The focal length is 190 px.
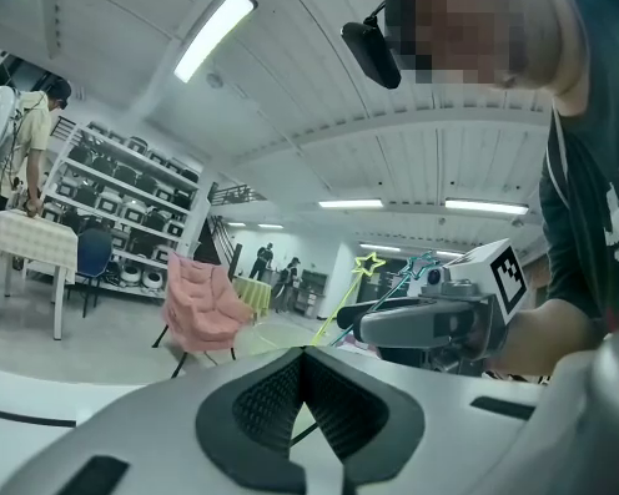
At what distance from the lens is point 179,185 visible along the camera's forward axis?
8.287 feet

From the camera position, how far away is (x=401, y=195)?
3.30 meters

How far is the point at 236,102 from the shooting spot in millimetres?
2064

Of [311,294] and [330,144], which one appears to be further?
[311,294]

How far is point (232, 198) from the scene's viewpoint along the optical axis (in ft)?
18.00

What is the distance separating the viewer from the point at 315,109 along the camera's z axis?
6.621ft

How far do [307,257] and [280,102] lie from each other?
3.86 meters

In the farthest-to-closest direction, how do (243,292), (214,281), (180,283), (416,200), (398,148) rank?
1. (416,200)
2. (243,292)
3. (398,148)
4. (214,281)
5. (180,283)

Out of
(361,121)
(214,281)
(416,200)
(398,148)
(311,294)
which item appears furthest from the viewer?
(311,294)

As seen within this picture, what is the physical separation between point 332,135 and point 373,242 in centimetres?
369.6

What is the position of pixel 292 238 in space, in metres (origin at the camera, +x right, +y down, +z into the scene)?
(-0.480, -0.254, 5.368)

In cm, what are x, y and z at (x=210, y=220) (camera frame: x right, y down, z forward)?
(-327.6, -94.4, 577.6)

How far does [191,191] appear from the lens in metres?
2.71

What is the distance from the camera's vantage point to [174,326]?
1.16 metres

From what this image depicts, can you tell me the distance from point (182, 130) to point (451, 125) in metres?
3.71

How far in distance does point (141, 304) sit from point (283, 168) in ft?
10.69

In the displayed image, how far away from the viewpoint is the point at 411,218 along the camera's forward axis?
13.225ft

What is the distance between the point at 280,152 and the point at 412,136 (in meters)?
1.88

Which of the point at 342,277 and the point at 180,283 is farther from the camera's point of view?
the point at 342,277

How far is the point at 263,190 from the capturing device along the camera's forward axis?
13.799 feet

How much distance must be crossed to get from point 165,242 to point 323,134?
2.70 meters

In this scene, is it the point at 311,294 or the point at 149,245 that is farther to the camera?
the point at 311,294

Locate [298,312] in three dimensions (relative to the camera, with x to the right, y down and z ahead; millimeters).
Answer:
(-293, 1841, 5135)
